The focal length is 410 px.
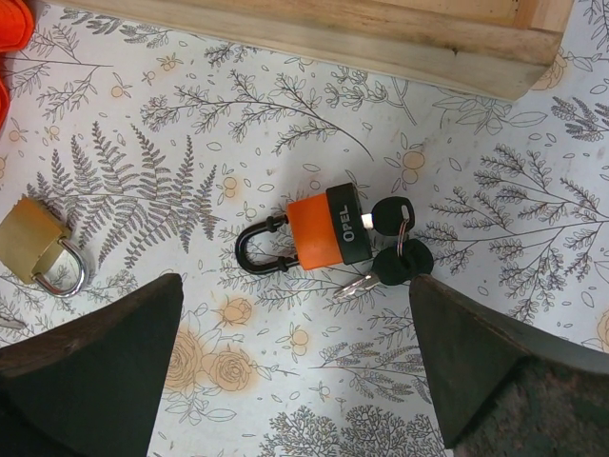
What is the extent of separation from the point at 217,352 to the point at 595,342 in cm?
22.5

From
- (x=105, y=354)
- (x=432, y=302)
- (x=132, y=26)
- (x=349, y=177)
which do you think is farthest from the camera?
(x=132, y=26)

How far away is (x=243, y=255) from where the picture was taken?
0.860ft

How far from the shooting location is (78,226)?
0.287 metres

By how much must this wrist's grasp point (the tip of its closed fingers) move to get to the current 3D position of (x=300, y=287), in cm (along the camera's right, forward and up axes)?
(0.0, 11.1, -1.7)

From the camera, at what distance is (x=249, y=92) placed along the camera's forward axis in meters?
0.268

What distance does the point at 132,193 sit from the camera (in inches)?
11.05

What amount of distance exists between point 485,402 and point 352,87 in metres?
0.209

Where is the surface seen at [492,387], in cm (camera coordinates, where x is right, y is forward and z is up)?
(4.0, 8.7, -3.4)

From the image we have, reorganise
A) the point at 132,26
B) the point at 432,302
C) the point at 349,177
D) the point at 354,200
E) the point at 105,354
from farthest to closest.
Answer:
1. the point at 132,26
2. the point at 349,177
3. the point at 354,200
4. the point at 432,302
5. the point at 105,354

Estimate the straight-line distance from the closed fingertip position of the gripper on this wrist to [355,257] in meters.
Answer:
0.092

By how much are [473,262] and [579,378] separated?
7.56 inches

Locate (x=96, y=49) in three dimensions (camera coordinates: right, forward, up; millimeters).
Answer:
(-147, 287, 126)

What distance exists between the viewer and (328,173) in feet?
0.849

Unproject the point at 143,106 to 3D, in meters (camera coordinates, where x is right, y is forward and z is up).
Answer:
(-0.111, 0.280, 0.084)

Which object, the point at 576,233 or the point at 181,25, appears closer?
the point at 576,233

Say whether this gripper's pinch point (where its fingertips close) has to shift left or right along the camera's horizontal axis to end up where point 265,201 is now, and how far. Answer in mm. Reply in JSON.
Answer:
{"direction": "left", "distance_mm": 22}

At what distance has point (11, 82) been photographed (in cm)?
29.8

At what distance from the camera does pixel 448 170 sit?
0.810ft

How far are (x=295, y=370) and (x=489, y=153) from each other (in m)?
0.177

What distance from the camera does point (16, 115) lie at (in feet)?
0.974

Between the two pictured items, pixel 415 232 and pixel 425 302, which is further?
pixel 415 232

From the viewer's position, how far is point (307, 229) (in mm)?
240

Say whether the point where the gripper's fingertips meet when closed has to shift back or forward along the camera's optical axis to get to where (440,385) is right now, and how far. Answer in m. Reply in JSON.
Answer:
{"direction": "back", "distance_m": 0.030}

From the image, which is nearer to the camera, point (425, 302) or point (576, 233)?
point (425, 302)

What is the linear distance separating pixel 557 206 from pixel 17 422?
26.1cm

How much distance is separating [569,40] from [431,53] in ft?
0.309
